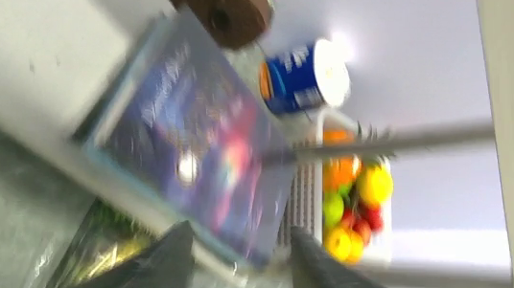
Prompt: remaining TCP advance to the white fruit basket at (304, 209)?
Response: Approx. 24.3 centimeters.

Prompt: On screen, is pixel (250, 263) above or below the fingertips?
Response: Below.

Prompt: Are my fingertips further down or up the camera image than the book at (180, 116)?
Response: Down.

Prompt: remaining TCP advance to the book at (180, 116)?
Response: Approx. 15.5 centimeters.

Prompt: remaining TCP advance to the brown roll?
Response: Approx. 34.6 centimeters.

